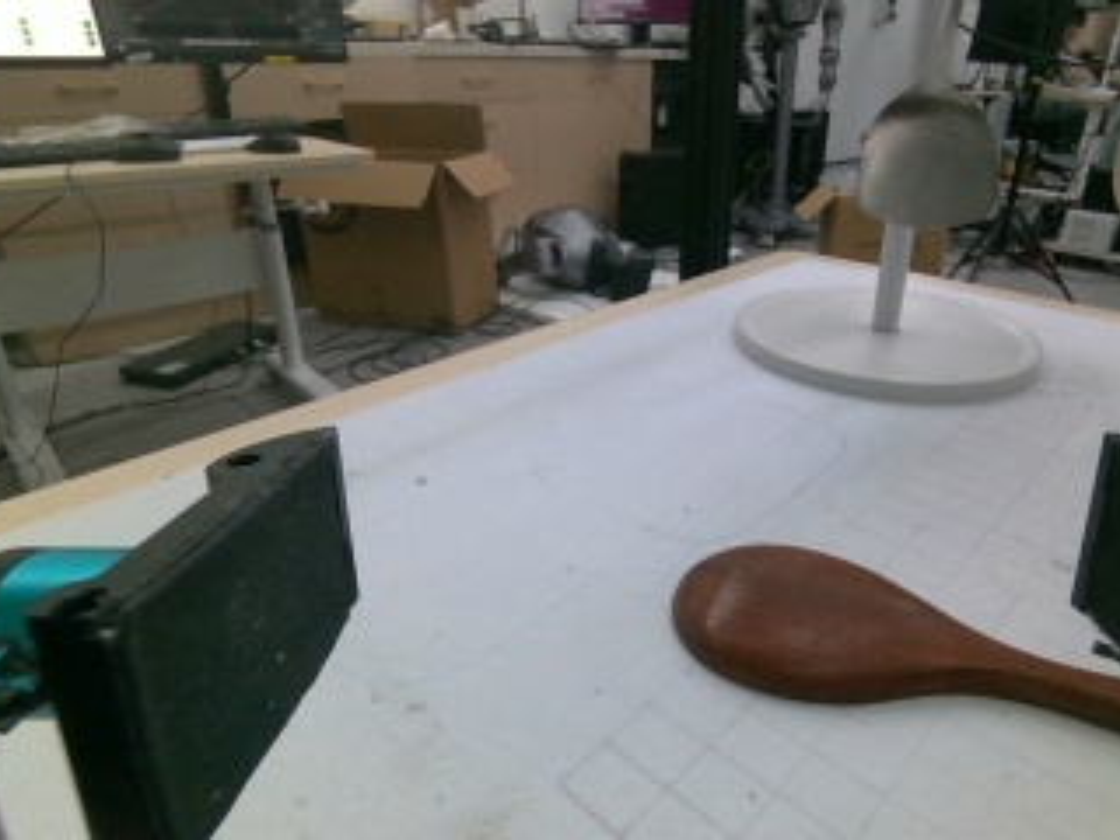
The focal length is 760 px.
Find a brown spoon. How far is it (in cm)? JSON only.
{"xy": [799, 624], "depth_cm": 25.4}
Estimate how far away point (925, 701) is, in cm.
24.3
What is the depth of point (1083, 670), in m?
0.256
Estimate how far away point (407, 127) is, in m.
2.362
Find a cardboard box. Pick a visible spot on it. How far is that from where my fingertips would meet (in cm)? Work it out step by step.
Where the fingertips would meet: pixel (702, 469), depth ≈ 11.4 cm
Cardboard box: pixel (404, 260), depth ≈ 228.8 cm
Ahead = object depth - fingertip depth = 228.8 - 11.4 = 217.4 cm
Right of the fingertips ≈ -71.4 cm
Down from the fingertips ≈ -48.6 cm
Total distance = sqrt(ahead^2 + right^2 + down^2) = sqrt(217.4^2 + (-71.4)^2 + (-48.6)^2) = 233.9 cm
